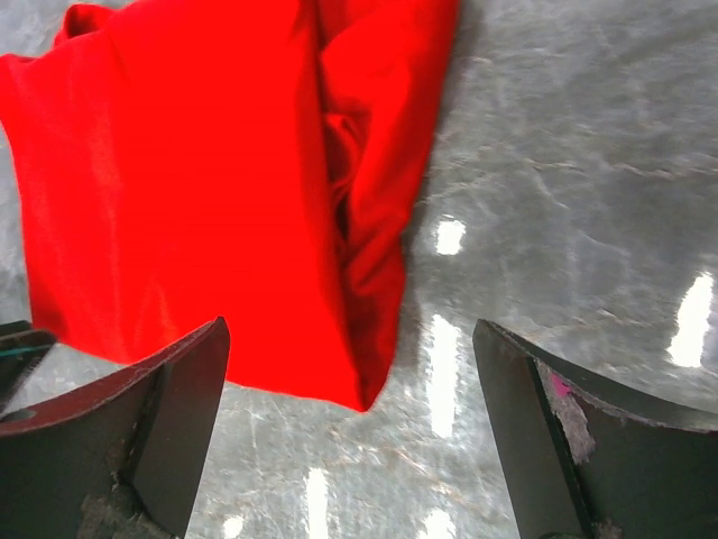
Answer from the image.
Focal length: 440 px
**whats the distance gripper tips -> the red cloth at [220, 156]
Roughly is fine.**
About 11 cm.

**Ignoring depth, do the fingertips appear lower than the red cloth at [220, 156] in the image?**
Yes.

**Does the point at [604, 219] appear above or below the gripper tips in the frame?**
Above.

